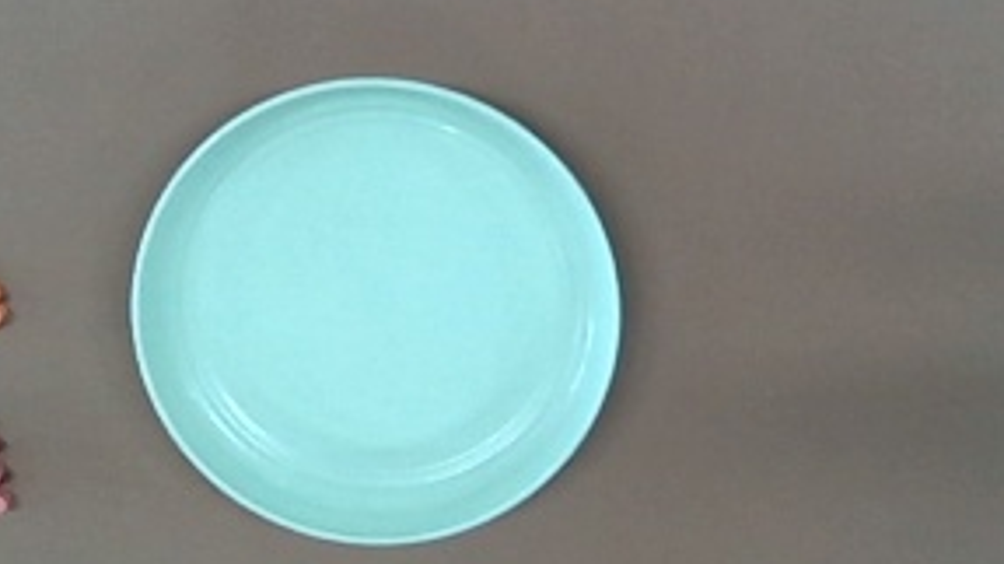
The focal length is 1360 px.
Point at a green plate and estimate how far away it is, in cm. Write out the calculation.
Location: (376, 313)
Edges: (131, 311), (620, 311)
Size in the image = 620 - 131 = 489 px
True size ≈ 19.9 cm
Distance = focal length * true size / size in the image = 1360 * 19.9 / 489 = 55.3 cm
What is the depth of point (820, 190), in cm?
55.8
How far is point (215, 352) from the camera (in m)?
0.574
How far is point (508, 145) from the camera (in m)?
0.541
